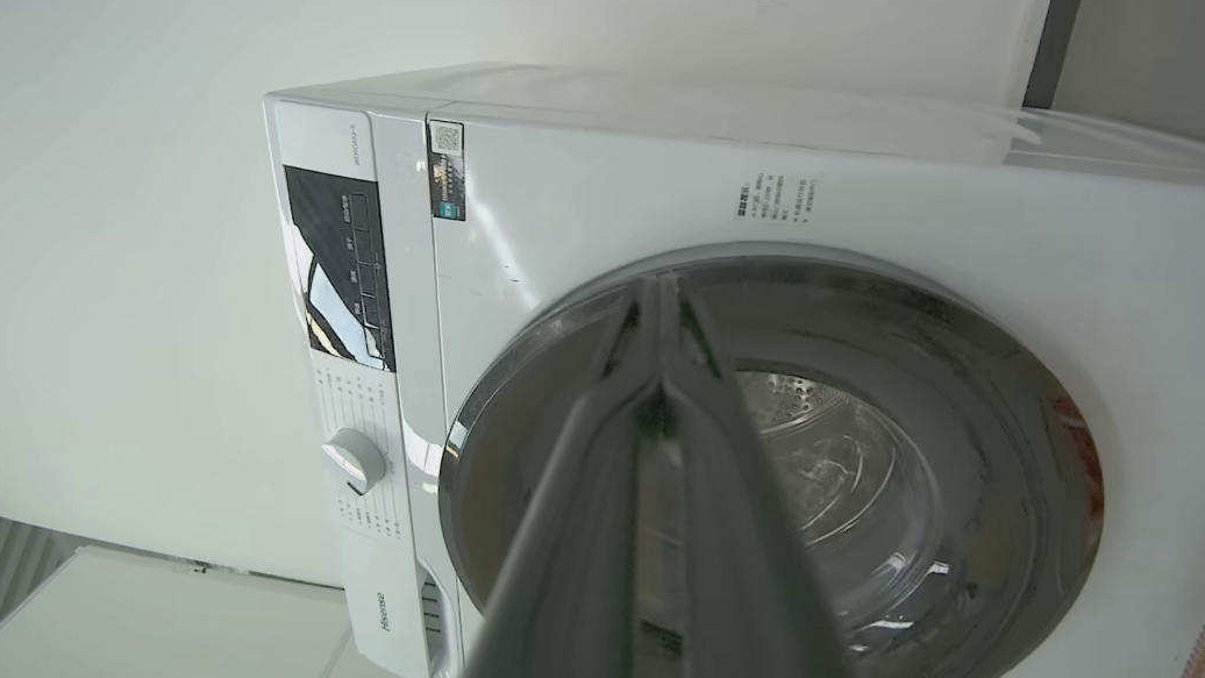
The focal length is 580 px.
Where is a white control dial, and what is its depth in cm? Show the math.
Location: (354, 457)
Edges: (332, 437), (377, 481)
Size in pixels = √((377 − 332)² + (481 − 437)²) = 63 px
Actual size ≈ 5.2 cm
Distance from the camera = focal length × actual size / size in pixels = 580 × 5.2 / 63 = 47.9 cm
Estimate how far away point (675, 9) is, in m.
0.875
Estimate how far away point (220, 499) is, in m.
1.323
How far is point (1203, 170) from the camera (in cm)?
38.4
